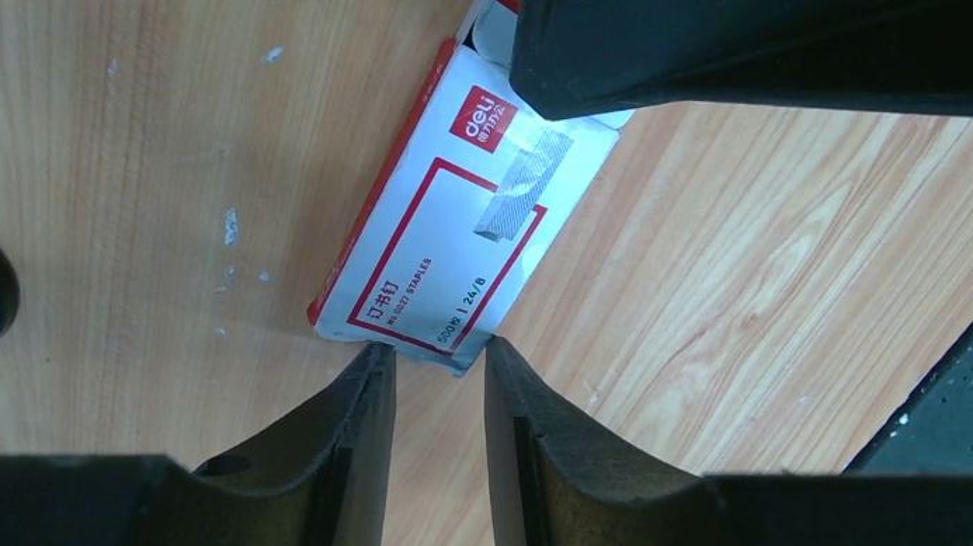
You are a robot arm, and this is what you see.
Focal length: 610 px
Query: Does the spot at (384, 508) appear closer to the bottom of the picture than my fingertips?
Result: Yes.
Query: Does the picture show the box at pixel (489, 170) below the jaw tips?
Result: No.
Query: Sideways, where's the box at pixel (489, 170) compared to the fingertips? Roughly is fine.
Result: Probably 0.01 metres right.
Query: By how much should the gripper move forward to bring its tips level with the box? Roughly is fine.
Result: That'd be 0.01 metres.
